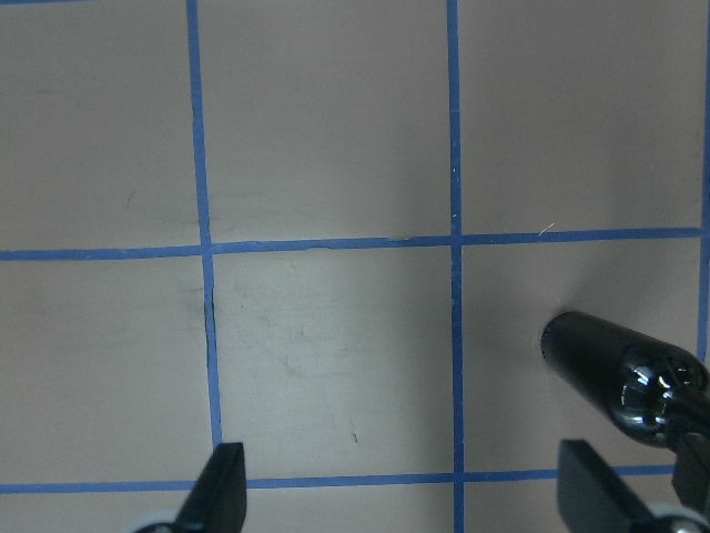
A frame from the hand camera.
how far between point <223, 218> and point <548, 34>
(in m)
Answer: 0.351 m
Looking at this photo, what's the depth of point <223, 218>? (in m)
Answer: 0.495 m
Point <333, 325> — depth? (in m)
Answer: 0.505 m
